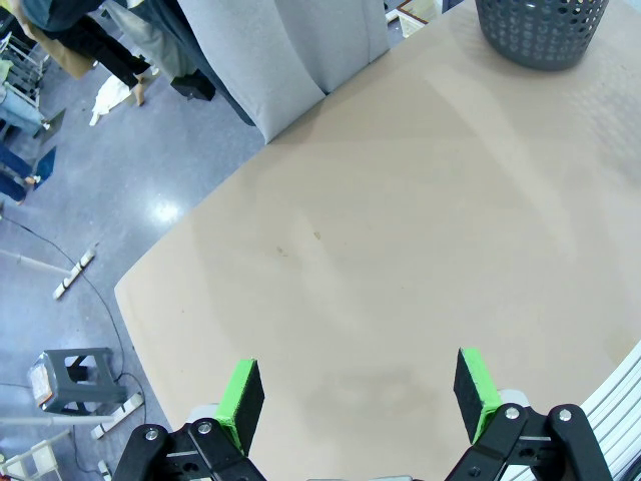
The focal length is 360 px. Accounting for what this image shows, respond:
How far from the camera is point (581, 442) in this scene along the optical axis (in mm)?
64

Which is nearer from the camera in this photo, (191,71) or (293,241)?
(293,241)

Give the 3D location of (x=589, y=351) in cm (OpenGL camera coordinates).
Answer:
(32.6, -12.7, -33.6)

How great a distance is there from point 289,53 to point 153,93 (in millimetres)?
2112

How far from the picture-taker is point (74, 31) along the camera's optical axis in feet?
4.90

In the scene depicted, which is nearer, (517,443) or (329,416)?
(517,443)

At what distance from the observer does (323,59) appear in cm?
49.2

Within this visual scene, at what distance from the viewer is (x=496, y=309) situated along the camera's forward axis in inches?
15.41

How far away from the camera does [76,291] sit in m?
1.86

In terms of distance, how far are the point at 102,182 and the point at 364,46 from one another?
210.8 centimetres

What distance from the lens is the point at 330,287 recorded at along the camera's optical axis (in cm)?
46.6

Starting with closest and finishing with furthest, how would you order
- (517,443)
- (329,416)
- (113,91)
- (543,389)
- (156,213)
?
(517,443), (543,389), (329,416), (156,213), (113,91)

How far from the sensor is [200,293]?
0.53 meters

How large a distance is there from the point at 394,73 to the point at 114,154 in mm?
2135

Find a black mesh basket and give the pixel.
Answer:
(541,30)

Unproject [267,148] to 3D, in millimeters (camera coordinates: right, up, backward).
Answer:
(-82, 154, -561)

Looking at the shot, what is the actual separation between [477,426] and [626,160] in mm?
510

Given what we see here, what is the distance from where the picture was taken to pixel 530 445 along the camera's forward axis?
7.4 centimetres
